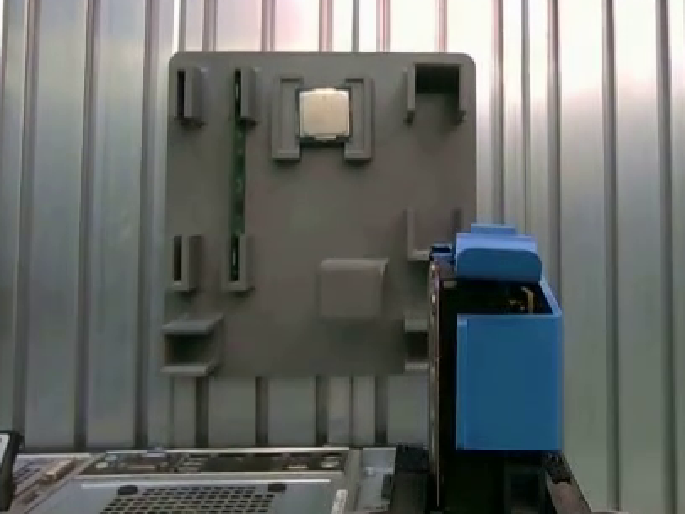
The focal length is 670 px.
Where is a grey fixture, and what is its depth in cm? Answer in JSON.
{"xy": [326, 283], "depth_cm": 30.7}
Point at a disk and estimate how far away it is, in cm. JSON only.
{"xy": [503, 358], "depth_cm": 12.5}
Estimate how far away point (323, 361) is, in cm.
44.0
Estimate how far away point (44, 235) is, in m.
0.440
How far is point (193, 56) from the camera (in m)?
0.444
